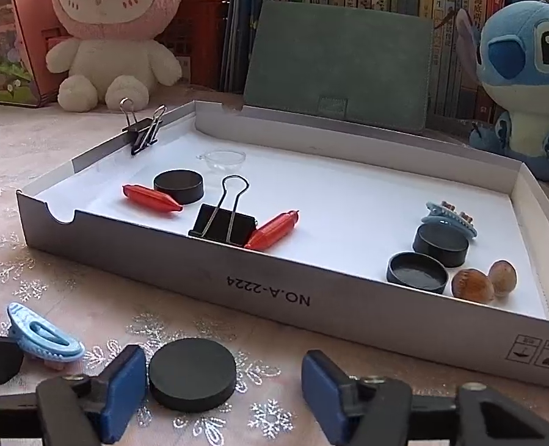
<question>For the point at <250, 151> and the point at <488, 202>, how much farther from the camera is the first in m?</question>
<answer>0.05 metres</answer>
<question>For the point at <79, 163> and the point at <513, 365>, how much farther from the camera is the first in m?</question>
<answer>0.10 metres</answer>
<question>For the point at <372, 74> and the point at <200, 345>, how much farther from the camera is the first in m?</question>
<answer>0.33 metres</answer>
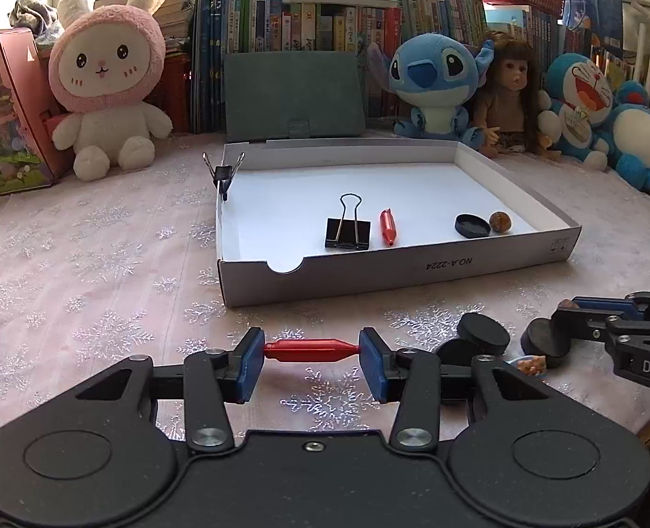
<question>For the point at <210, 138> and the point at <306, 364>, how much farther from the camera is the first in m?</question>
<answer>0.32 metres</answer>
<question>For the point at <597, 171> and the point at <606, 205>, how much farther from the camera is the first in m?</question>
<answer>0.13 metres</answer>
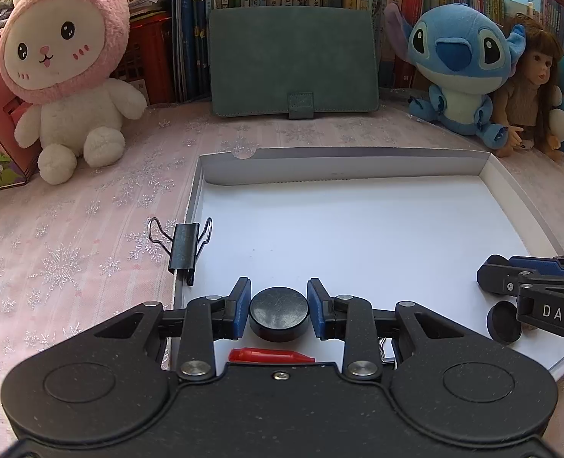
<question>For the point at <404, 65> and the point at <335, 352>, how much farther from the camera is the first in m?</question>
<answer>0.21 metres</answer>
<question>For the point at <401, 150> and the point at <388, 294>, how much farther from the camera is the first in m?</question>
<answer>0.06 metres</answer>
